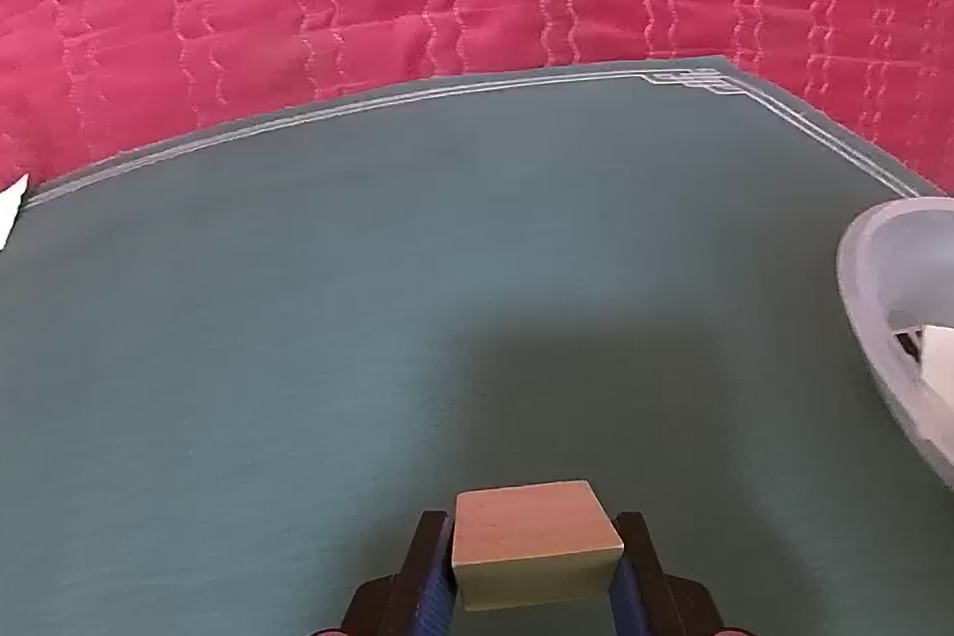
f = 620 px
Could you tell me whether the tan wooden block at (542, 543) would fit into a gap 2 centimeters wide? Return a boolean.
False
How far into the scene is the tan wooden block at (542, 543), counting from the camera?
Estimated at 11.0 centimeters.
